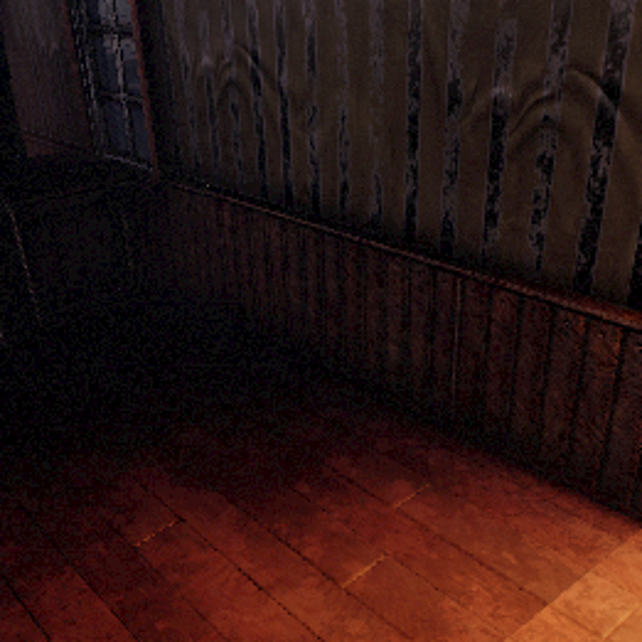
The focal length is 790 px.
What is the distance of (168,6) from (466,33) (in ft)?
7.09

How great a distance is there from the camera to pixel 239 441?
388 centimetres

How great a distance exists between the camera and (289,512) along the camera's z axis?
3.37 metres

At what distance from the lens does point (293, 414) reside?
4.10 m

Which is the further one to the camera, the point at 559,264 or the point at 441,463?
the point at 441,463

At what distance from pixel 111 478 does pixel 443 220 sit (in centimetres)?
194

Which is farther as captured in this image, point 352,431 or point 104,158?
point 104,158

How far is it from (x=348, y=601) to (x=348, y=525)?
441mm

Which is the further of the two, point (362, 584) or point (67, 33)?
point (67, 33)

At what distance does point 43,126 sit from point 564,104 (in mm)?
4843

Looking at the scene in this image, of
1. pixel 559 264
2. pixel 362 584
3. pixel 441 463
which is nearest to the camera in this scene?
pixel 362 584

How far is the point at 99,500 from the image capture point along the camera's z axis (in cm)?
347

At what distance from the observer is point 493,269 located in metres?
3.50

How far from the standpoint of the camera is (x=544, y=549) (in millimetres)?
3132

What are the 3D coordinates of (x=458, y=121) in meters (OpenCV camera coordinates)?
(0.55, -0.80, 3.41)

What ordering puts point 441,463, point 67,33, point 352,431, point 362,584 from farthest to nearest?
point 67,33 > point 352,431 > point 441,463 > point 362,584

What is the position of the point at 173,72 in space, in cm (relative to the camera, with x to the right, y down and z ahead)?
(-92, -148, 487)

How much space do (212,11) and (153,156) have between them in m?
1.11

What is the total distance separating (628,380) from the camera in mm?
3127

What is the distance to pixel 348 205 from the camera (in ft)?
13.4

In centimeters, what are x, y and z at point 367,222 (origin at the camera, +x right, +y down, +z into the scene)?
(21, -47, 400)

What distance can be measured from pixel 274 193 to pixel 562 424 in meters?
2.03

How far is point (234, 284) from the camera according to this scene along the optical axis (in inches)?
198
